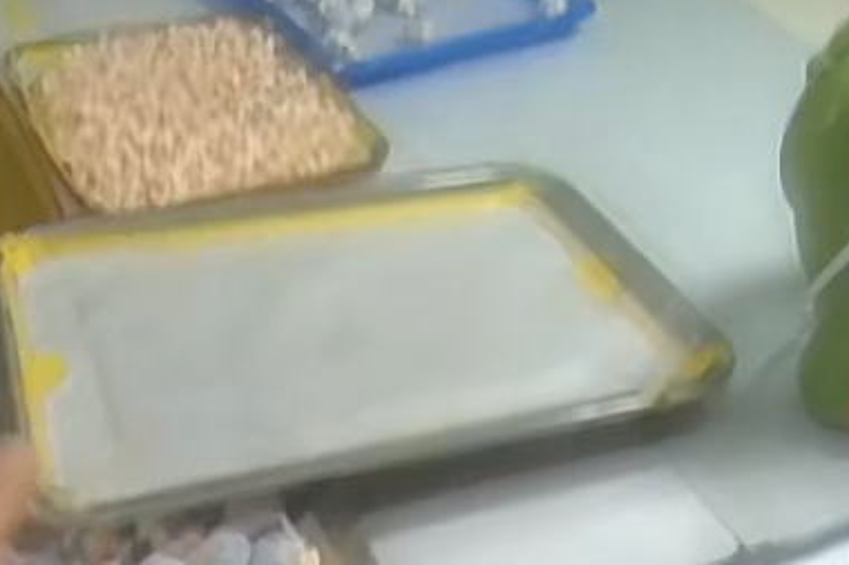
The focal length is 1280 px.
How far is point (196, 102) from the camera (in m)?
0.884
